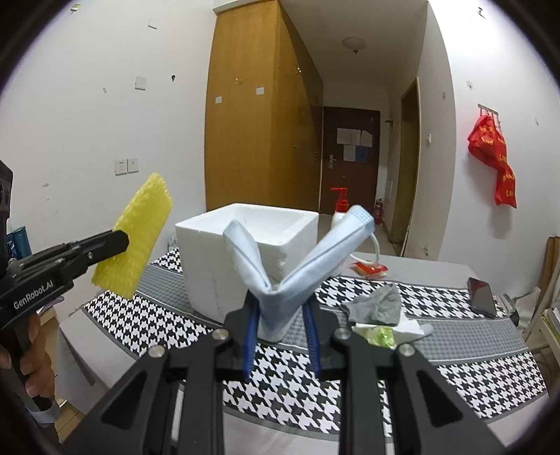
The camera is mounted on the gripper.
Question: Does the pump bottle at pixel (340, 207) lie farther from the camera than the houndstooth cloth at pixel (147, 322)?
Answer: yes

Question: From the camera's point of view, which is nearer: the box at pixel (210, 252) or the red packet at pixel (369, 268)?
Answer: the box

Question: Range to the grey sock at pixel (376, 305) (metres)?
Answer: 0.304 m

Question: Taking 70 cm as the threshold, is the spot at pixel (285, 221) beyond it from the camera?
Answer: no

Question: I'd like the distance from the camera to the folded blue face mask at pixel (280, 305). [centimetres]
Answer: 9.2 cm

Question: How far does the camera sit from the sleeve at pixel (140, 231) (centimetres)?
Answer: 16.0 cm

